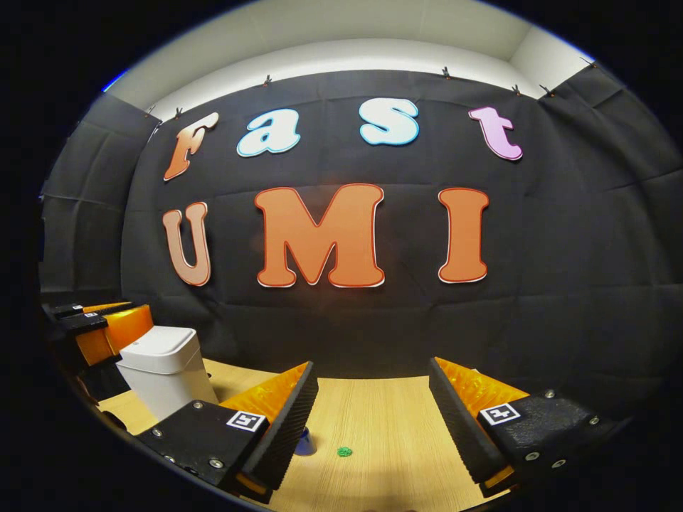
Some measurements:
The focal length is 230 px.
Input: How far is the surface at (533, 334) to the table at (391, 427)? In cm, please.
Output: 58.6 centimetres
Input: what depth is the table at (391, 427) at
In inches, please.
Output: 15.8 inches
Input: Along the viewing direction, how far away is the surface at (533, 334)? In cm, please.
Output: 52.9 centimetres
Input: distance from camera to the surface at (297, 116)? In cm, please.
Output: 63.8 centimetres
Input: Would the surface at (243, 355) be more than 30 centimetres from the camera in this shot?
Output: yep
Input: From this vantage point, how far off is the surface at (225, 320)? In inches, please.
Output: 27.1 inches
